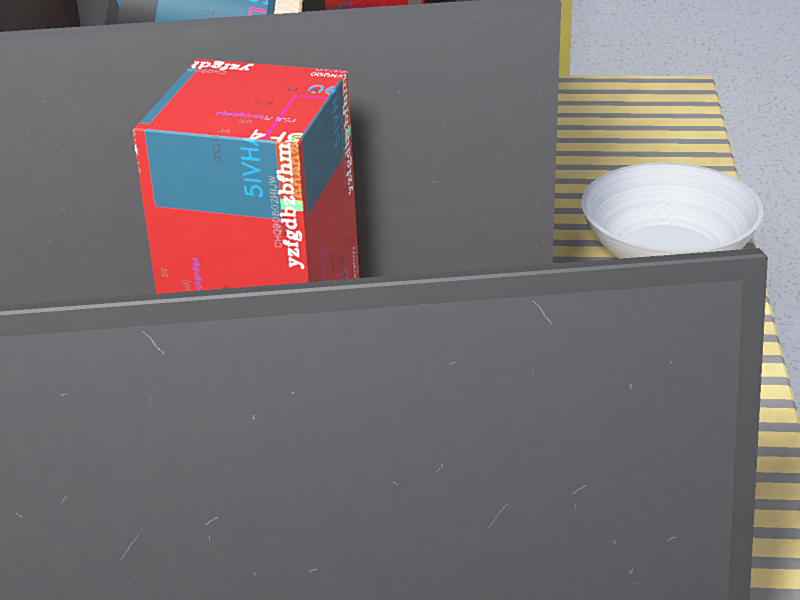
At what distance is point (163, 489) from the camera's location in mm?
530

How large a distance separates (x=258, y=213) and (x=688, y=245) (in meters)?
0.386

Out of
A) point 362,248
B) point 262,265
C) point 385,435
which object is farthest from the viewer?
point 362,248

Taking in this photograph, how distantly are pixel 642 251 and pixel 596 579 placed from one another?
0.340 meters

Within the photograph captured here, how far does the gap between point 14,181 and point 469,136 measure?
233 millimetres

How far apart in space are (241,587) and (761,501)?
299 mm

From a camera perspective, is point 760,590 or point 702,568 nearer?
point 702,568

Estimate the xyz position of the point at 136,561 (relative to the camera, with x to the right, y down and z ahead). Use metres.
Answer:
(-0.100, 0.099, 0.541)

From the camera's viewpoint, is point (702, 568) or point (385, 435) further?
point (702, 568)

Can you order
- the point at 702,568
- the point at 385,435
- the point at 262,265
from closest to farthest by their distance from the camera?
1. the point at 385,435
2. the point at 702,568
3. the point at 262,265

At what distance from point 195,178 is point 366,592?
196mm

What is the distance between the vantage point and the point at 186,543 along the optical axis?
54.0cm

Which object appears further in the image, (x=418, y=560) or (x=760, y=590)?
(x=760, y=590)

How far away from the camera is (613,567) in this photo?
1.838 ft

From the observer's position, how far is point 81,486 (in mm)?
527

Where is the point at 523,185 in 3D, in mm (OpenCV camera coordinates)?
(65, -61, 758)

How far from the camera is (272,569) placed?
21.54 inches

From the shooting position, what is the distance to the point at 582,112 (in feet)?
3.598

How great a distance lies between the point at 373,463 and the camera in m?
0.534

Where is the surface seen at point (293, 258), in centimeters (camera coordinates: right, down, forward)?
(-4.7, -1.8, 63.5)

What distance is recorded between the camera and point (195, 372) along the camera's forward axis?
0.514 m

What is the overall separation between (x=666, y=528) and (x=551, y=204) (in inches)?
9.98

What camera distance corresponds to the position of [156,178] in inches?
24.79
